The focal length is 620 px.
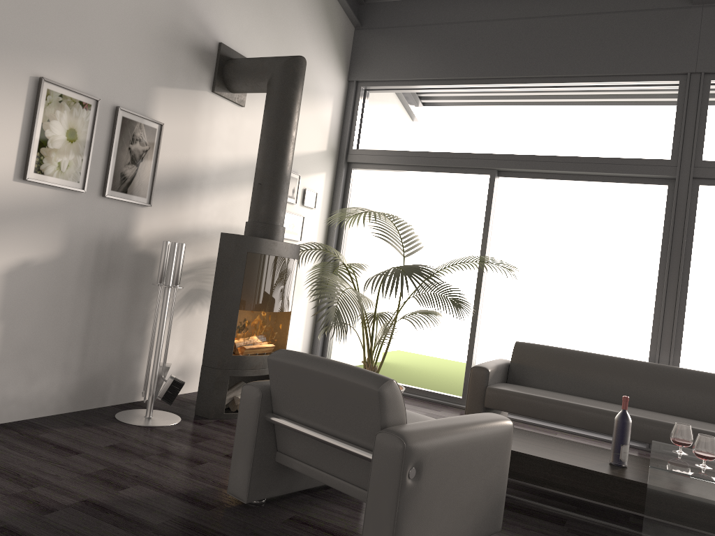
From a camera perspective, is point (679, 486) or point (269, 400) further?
point (679, 486)

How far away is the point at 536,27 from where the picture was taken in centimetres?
564

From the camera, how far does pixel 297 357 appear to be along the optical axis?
2614 millimetres

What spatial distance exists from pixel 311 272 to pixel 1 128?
307cm

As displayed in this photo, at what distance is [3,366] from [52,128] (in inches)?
53.2

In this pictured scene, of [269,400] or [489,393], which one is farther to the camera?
[489,393]

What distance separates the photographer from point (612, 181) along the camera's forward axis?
538cm

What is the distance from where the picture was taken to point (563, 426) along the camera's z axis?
5340mm

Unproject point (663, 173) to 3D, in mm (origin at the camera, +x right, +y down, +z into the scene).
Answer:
(2518, -581, 5088)

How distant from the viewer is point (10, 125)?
130 inches

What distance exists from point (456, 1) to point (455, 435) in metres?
4.80

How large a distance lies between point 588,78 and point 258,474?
14.5 feet

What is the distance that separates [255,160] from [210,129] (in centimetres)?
61

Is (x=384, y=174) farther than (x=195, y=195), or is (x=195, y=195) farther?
(x=384, y=174)

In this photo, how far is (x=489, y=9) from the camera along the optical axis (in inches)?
231

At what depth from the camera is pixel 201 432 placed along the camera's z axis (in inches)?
148

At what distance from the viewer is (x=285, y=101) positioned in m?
4.46

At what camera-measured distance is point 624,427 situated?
130 inches

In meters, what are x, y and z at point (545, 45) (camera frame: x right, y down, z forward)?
(1.70, -1.79, 5.59)

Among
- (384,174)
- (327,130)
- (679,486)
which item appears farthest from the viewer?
(384,174)

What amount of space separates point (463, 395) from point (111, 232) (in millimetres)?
3408

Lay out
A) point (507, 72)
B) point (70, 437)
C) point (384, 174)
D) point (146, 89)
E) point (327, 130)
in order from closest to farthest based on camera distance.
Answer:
point (70, 437)
point (146, 89)
point (507, 72)
point (327, 130)
point (384, 174)

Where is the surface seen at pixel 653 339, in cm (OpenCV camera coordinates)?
(245, 79, 511)
